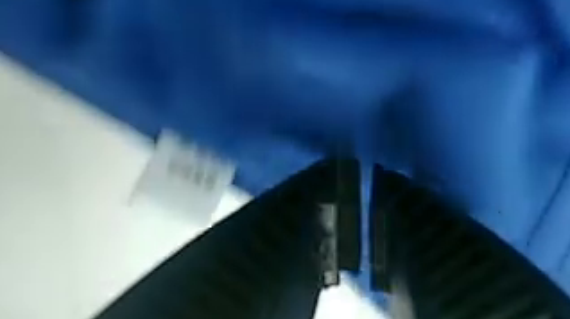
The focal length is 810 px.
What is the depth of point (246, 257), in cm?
10.7
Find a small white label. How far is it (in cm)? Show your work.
Pixel: (181, 171)
Edge pixels: (145, 165), (220, 201)
Apparent size = √((220 - 145)² + (201 - 165)²) = 83 px
Physical size ≈ 1.6 cm
Depth = focal length × physical size / apparent size = 810 × 1.6 / 83 = 15.6 cm
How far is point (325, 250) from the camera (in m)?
0.122
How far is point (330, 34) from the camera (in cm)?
13.9
